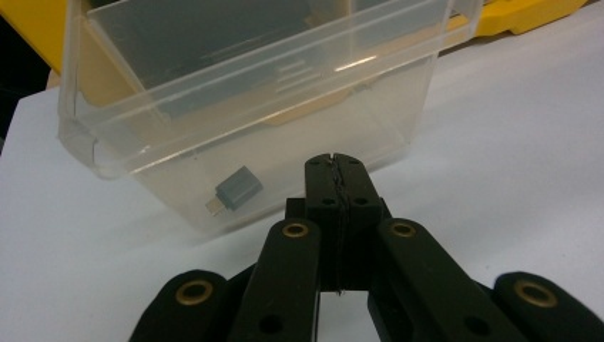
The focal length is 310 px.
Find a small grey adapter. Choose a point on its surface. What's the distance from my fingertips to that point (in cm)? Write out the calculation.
Where the fingertips would meet: at (328, 191), depth ≈ 11.4 cm
Small grey adapter: at (237, 190), depth ≈ 14.0 cm
Forward = object depth - fingertip depth = 14.0 - 11.4 = 2.6 cm
Right of the fingertips ≈ -3.9 cm
Down from the fingertips ≈ 0.1 cm
Straight-line distance = √(forward² + right² + down²) = √(2.6² + (-3.9)² + 0.1²) = 4.7 cm
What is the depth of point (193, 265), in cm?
15.8
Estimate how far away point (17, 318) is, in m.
0.155
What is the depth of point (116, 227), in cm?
17.8
